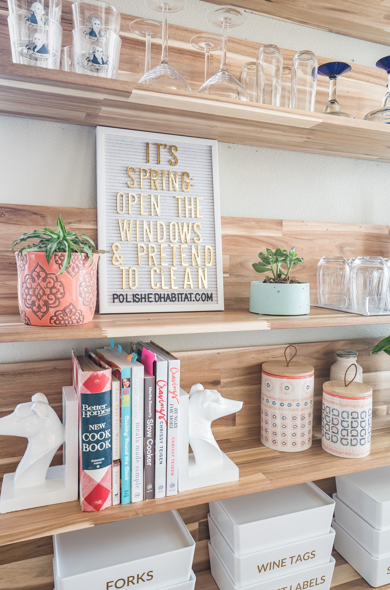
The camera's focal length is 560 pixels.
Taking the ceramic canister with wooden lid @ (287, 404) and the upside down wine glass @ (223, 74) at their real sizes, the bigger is the ceramic canister with wooden lid.
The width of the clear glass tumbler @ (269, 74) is 0.049 m.
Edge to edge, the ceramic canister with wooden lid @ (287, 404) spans 0.114 m.
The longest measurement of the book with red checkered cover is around 0.281 m.
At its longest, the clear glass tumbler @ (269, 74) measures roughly 0.124 m.
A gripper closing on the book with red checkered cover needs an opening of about 0.056 m.
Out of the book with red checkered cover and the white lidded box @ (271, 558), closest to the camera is the book with red checkered cover.
